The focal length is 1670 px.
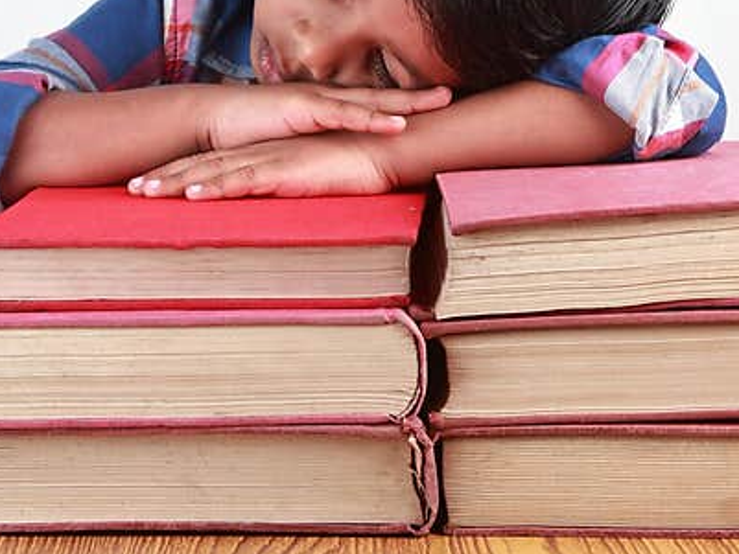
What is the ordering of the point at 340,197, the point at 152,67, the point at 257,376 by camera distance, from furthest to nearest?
the point at 152,67, the point at 340,197, the point at 257,376

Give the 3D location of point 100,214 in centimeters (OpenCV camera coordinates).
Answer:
(-17, -4, 107)

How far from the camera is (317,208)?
42.6 inches

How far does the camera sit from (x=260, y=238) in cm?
97

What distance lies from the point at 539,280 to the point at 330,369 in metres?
0.13

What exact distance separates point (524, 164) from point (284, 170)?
0.19 m

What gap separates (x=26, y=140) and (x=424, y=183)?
31 cm

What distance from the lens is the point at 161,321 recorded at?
962 millimetres

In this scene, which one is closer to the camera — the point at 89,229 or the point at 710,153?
the point at 89,229

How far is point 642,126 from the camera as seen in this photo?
1.22 meters

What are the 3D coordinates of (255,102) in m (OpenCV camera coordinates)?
(-0.09, -0.13, 1.25)

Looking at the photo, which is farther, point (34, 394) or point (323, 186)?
point (323, 186)

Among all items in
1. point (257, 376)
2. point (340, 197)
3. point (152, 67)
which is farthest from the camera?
point (152, 67)

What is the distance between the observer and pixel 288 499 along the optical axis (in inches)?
39.0

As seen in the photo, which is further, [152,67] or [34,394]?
[152,67]

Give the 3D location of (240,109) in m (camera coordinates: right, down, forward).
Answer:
(-0.10, -0.13, 1.26)

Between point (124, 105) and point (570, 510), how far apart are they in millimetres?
482

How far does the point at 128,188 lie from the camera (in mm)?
1205

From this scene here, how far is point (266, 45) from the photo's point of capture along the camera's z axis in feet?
4.44

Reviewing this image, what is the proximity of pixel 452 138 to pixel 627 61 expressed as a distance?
15cm

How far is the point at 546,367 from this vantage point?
983 millimetres

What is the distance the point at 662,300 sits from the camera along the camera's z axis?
97 centimetres

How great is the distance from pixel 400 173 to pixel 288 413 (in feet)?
0.93
